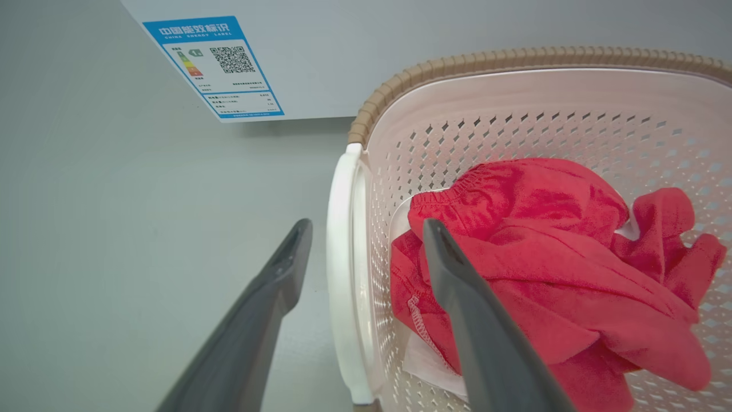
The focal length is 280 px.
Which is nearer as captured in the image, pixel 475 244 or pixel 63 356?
pixel 475 244

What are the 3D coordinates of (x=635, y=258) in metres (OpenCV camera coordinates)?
(0.193, 0.028, 0.194)

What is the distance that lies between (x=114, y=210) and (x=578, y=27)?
490 millimetres

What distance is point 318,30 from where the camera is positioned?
8.16 inches

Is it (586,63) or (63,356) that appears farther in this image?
(63,356)

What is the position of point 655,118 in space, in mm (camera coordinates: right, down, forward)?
(204, -72, 187)

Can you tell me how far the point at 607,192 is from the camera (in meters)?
0.215

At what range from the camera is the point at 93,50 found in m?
0.404

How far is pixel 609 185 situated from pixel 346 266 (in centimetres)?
26.2

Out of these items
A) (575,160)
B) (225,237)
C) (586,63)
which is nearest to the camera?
(586,63)

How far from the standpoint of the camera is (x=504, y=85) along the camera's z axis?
176 millimetres

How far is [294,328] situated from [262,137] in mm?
229

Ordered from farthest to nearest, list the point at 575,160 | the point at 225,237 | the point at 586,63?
1. the point at 225,237
2. the point at 575,160
3. the point at 586,63

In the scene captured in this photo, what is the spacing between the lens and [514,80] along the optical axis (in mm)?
173

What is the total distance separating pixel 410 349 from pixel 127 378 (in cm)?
28.0

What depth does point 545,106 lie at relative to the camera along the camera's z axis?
191 millimetres

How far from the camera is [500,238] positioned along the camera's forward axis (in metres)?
0.178

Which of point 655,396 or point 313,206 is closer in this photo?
point 655,396

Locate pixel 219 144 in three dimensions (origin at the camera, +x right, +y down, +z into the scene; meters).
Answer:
(-0.184, -0.094, 0.343)

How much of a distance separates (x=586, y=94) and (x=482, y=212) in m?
0.103

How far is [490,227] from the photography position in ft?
0.655

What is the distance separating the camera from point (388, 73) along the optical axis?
243 millimetres

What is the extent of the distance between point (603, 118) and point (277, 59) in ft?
0.845
